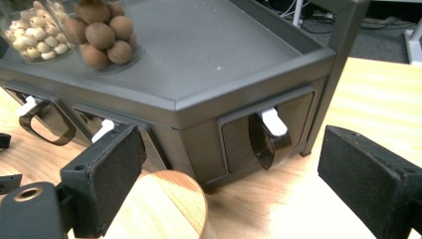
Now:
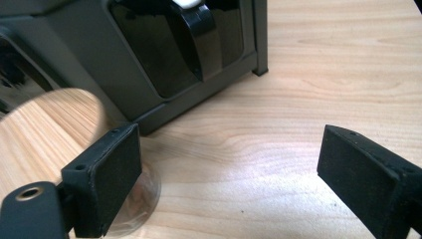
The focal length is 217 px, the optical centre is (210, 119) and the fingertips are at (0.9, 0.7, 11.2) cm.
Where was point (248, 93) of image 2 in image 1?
[292, 171]
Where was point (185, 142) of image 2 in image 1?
[236, 206]
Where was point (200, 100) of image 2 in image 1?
[254, 171]
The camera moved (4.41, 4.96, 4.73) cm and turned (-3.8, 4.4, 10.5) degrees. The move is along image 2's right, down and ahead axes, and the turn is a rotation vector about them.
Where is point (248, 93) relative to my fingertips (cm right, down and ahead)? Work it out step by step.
In image 1: (292, 171)
Lens distortion: small
Corrected for the turn = (292, 171) rotated by (3.8, -4.4, -10.5) degrees = (279, 141)
Parallax in y = 141 − 93 = 48 px
Pixels from centre = 141 − 119 = 22 px
Depth = (focal length × move down − pixels from centre × move ahead) / parallax = (217 × 4.96 − 22 × 4.73) / 48 = (1076.32 − 104.06) / 48 = 972.26 / 48 = 20.3 cm
Right of the camera = (x − centre x) × depth / focal length = (248 − 210) × 20.3 / 217 = 3.6 cm
Down from the camera = (y − centre y) × depth / focal length = (93 − 119) × 20.3 / 217 = -2.4 cm
Offset = (right, down, depth) − fingertips = (3.6, -2.4, 20.3) − (0.9, 0.7, 11.2) = (2.7, -3.1, 9.1) cm
Between the fingers? no
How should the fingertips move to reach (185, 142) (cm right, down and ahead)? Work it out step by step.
In image 1: (236, 206)
Lens distortion: small
Corrected for the turn = (236, 206) rotated by (3.8, -4.4, -10.5) degrees = (233, 185)
Parallax in x = 233 − 185 = 48 px
Pixels from centre = 233 − 210 = 23 px
Depth = (focal length × move right − pixels from centre × move ahead) / parallax = (217 × 4.41 − 23 × 4.73) / 48 = (956.97 − 108.79) / 48 = 848.18 / 48 = 17.7 cm
Right of the camera = (x − centre x) × depth / focal length = (185 − 210) × 17.7 / 217 = -2.0 cm
Down from the camera = (y − centre y) × depth / focal length = (142 − 119) × 17.7 / 217 = 1.9 cm
Offset = (right, down, depth) − fingertips = (-2.0, 1.9, 17.7) − (0.9, 0.7, 11.2) = (-2.9, 1.2, 6.5) cm
Between the fingers? no
